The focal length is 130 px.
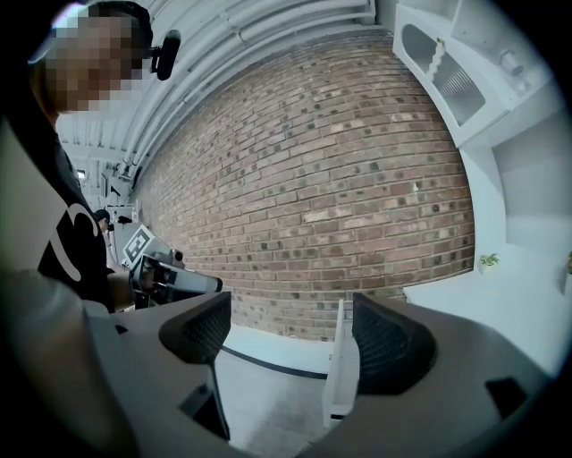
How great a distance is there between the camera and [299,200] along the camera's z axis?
0.666 m

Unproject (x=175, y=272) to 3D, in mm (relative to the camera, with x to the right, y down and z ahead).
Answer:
(-164, 66, 163)

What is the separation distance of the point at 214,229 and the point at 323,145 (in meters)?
0.875

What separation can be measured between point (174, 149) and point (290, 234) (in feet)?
5.489

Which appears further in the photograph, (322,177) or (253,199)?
(253,199)

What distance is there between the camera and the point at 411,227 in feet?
1.556

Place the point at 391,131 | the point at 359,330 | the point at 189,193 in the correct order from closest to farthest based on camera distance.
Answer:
the point at 359,330 → the point at 391,131 → the point at 189,193

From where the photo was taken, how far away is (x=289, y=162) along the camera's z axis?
0.674m

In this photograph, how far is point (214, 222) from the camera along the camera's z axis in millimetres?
908

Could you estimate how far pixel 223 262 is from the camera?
2.948ft

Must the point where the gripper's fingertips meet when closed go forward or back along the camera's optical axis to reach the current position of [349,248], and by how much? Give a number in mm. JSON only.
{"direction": "forward", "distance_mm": 483}

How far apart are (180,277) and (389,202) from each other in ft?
2.387

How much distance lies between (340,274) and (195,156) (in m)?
1.430

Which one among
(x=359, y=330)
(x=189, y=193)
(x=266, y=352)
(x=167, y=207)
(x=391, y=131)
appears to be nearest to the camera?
(x=359, y=330)

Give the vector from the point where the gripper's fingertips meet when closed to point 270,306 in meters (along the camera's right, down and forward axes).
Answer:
(-0.092, 0.440, 0.667)

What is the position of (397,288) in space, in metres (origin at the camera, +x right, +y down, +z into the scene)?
(0.527, 0.289, 0.502)

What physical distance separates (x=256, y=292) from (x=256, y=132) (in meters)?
1.012

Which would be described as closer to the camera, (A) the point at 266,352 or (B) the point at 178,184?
(A) the point at 266,352

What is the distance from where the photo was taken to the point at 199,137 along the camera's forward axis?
966 millimetres

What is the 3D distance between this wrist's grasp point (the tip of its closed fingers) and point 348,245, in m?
0.566

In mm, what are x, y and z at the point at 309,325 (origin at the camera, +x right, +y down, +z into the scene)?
(136, 566, 680)

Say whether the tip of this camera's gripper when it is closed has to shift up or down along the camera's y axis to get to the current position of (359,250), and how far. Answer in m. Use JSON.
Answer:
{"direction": "down", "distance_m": 0.049}

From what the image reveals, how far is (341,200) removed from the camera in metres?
0.590

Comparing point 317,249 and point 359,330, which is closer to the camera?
point 359,330

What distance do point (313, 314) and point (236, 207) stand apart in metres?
0.786

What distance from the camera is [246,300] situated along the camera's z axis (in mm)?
844

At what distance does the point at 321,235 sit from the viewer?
636mm
